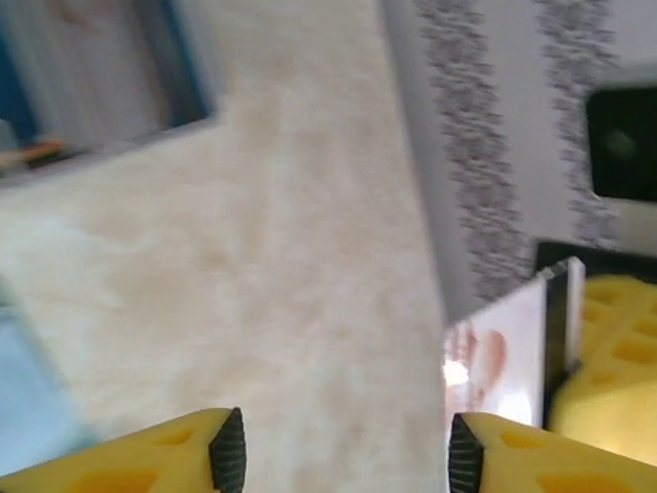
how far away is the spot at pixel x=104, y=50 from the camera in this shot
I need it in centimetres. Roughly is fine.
Looks like 22 centimetres.
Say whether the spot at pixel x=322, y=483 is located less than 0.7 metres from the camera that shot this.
yes
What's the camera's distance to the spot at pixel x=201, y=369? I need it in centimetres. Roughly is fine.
33 centimetres or so.
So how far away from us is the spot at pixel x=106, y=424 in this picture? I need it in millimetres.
271 millimetres.
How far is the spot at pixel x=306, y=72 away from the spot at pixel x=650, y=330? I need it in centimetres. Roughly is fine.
Just about 39 centimetres.
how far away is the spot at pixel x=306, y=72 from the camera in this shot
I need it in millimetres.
The depth is 483 millimetres.
